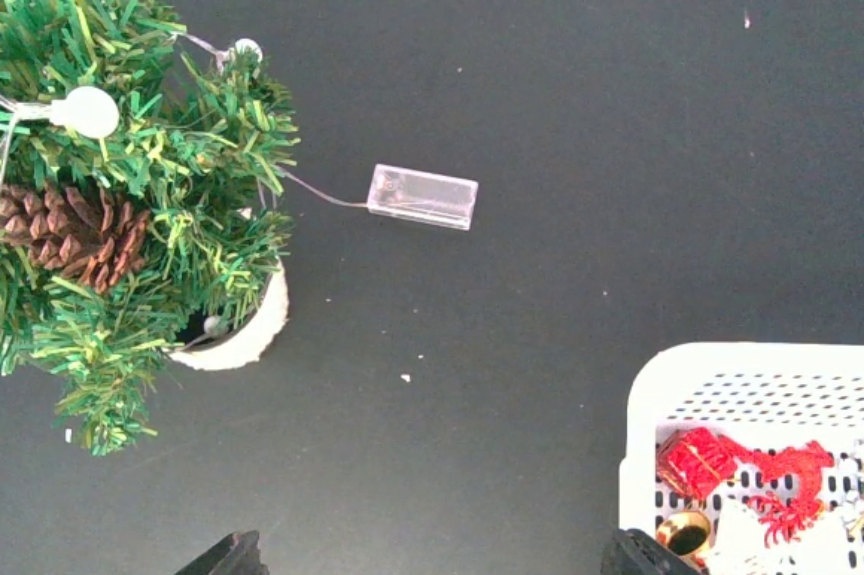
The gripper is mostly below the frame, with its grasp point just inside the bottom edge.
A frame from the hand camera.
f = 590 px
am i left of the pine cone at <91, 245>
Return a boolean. False
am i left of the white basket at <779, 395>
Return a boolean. True
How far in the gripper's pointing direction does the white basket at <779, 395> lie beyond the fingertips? In the gripper's forward direction, the gap from the tips to the white basket at <779, 395> measures 22.5cm.
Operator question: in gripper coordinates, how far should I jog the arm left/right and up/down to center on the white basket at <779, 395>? The in-plane displacement from the gripper axis to the white basket at <779, 395> amounts to 20.3cm right and 9.4cm down.
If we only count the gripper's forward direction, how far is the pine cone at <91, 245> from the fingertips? The remaining forward travel before the fingers are even with the pine cone at <91, 245> is 12.5cm.
